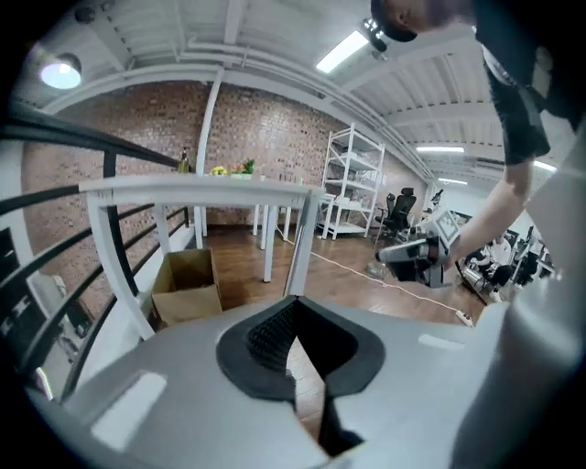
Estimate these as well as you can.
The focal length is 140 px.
> Estimate depth: point x=387, y=183. In m, please. Return JSON.
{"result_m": 3.49}
> Estimate depth: point x=350, y=167. In m, please. Return JSON.
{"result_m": 2.55}
> Estimate depth: point x=346, y=203. In m, please. Return JSON.
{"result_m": 2.34}
> Estimate depth: point x=398, y=173. In m, please. Return JSON.
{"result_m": 3.64}
> Estimate depth: the cardboard box at pixel x=189, y=284. In m, please. Return JSON.
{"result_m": 0.83}
> Estimate depth: point x=235, y=306. In m, please. Return JSON.
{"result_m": 0.80}
> Is point x=362, y=281 farther from the camera than point x=239, y=223? Return JSON.
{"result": false}
